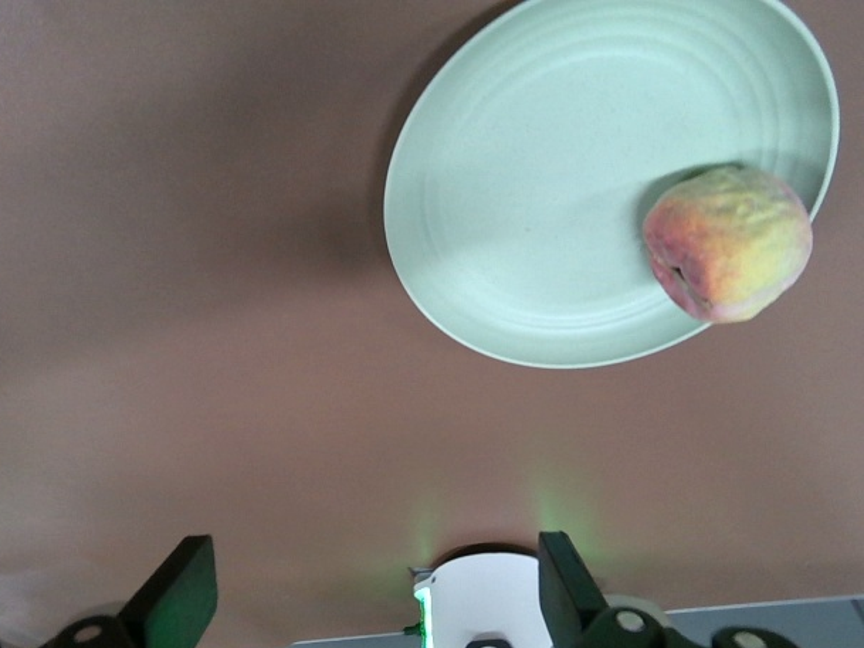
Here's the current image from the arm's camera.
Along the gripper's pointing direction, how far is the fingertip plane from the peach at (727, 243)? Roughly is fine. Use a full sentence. Only counting the approach direction, the peach at (727, 243) is forward of the fingertip plane by 10cm.
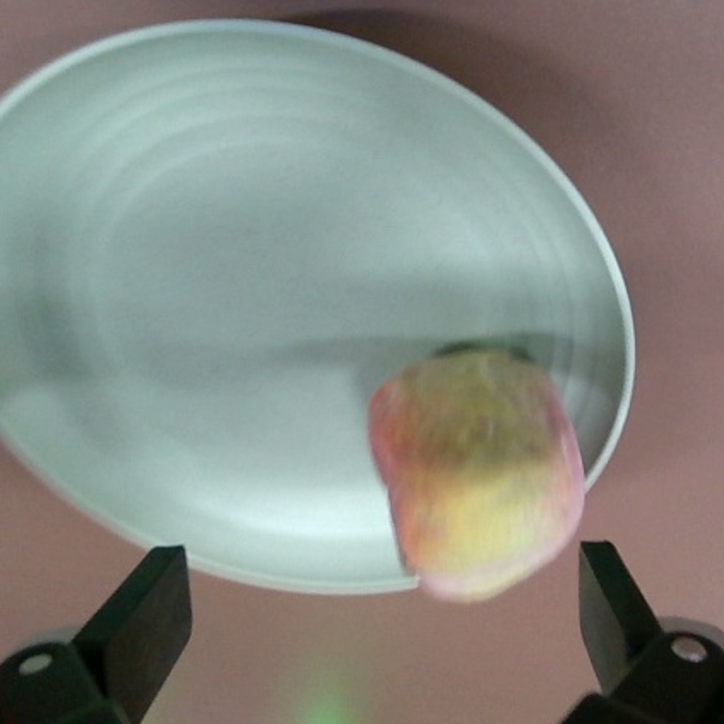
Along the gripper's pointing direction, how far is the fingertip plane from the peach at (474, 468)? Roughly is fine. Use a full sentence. Only counting the approach direction, the peach at (474, 468) is forward of the fingertip plane by 3cm.
